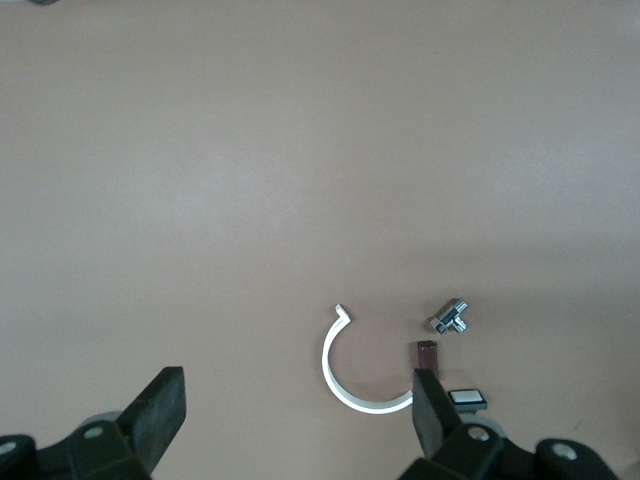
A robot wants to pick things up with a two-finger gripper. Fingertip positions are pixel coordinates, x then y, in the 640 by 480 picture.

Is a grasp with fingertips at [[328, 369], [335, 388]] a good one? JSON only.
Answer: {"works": false, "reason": "too_narrow"}

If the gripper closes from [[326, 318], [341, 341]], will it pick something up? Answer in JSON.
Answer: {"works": true}

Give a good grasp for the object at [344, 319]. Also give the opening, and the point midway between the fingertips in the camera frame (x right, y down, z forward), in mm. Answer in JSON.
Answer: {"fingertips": [[323, 384], [340, 373]], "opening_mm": 32, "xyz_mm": [14, 210, 603]}

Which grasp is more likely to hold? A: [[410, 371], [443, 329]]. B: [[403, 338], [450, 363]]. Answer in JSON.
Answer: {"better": "B", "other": "blocked"}

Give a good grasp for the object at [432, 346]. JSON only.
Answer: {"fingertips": [[410, 352], [442, 351]]}

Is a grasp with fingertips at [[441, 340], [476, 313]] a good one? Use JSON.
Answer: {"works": true}

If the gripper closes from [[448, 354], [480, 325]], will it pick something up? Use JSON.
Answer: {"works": false, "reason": "misses"}

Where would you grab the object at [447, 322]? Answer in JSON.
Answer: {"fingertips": [[440, 303], [464, 334]]}

